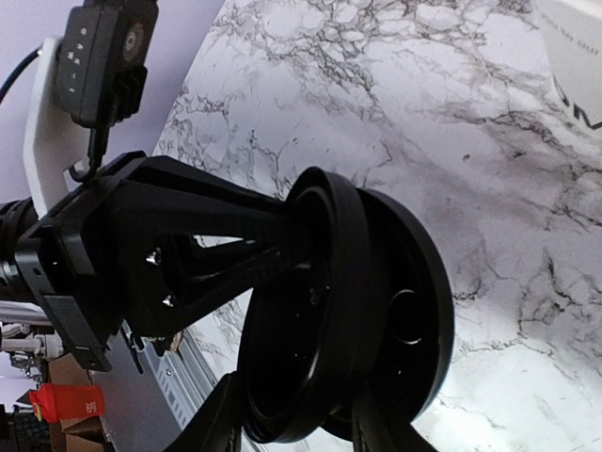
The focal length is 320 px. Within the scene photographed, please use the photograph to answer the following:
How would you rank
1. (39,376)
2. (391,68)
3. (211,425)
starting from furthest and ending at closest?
(39,376) → (391,68) → (211,425)

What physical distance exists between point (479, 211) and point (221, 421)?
0.162m

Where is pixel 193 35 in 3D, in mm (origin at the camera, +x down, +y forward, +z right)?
(-320, 472, -170)

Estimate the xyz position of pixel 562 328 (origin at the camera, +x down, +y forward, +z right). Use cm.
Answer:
(5.3, 11.9, 13.6)

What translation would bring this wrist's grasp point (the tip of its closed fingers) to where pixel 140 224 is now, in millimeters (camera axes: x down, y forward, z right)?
(-51, 13, -55)

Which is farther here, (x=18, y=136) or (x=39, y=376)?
(x=39, y=376)

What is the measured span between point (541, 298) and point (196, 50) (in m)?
0.571

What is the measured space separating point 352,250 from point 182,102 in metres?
0.464

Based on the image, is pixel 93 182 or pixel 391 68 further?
pixel 391 68

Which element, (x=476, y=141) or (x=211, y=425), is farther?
(x=476, y=141)

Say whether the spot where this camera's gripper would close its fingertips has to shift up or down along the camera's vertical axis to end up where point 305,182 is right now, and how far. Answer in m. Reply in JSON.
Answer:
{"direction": "up", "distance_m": 0.067}

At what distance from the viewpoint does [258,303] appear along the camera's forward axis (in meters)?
0.139

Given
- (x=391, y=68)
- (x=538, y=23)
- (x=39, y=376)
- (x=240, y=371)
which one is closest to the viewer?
(x=240, y=371)

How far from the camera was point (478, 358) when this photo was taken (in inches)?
5.78

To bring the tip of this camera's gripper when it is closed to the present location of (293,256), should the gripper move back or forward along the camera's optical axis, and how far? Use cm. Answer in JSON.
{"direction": "forward", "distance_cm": 3.6}

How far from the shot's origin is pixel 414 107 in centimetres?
19.7

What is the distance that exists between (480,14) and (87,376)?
1.045 metres

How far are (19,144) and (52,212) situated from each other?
0.474m

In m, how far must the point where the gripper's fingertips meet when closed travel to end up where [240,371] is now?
0.030

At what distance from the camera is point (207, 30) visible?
48.2 cm

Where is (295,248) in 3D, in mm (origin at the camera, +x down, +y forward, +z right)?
(10, 128, 1)

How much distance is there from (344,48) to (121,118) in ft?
0.682

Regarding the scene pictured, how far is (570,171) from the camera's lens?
12.6 cm

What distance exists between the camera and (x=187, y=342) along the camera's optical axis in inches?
13.52

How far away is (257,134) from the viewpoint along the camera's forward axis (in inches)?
12.09

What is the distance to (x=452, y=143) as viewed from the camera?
17.6 centimetres

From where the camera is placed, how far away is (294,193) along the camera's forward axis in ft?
0.408
